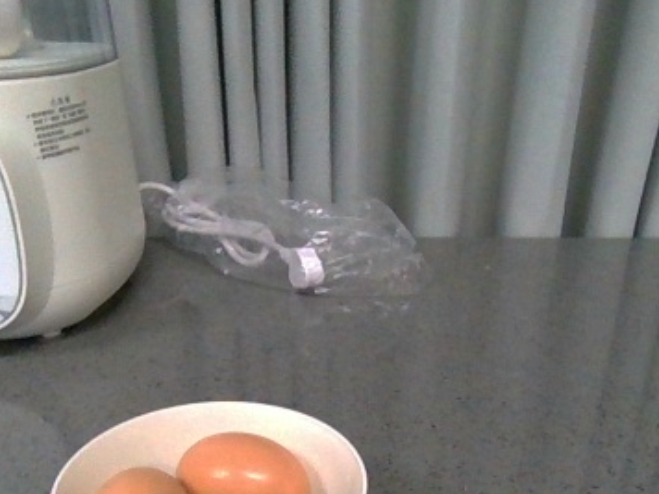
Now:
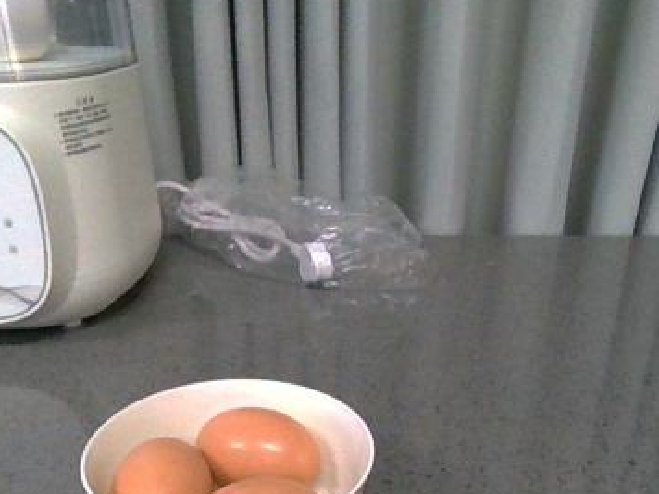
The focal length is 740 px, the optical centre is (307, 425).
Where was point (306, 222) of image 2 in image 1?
[296, 226]
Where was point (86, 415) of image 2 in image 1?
[62, 434]
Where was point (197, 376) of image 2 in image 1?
[180, 392]
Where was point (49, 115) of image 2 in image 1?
[22, 116]
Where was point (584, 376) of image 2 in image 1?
[586, 391]
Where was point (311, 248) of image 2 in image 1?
[301, 253]
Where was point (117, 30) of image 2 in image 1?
[96, 24]
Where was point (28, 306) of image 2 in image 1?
[3, 317]
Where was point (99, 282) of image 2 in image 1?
[77, 291]
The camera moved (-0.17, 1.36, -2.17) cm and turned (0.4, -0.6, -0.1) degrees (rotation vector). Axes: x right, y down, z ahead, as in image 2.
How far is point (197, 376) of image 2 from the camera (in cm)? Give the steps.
Match in image 1: (180, 392)
Lens distortion: small
With the camera's turn undone = (180, 392) rotated by (-0.4, 0.6, 0.1) degrees = (188, 397)
Disparity in y = 397 - 376 = 21 px
Pixels from centre = 397 - 425 = -28 px
Depth = (focal length * move down - pixels from centre * move ahead) / disparity = (740 * 1.36 - (-28) * (-2.17)) / 21 = (1006.4 - 60.76) / 21 = 945.64 / 21 = 45.0 cm
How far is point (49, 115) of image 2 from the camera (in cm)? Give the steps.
Match in image 1: (22, 116)
Lens distortion: small
With the camera's turn undone = (22, 116) rotated by (-0.4, 0.6, 0.1) degrees = (32, 123)
Disparity in x = 32 - 49 = -17 px
Pixels from centre = 32 - 307 = -275 px
Depth = (focal length * move right - pixels from centre * move ahead) / disparity = (740 * (-0.17) - (-275) * (-2.17)) / (-17) = (-125.8 - 596.75) / (-17) = -722.55 / (-17) = 42.5 cm
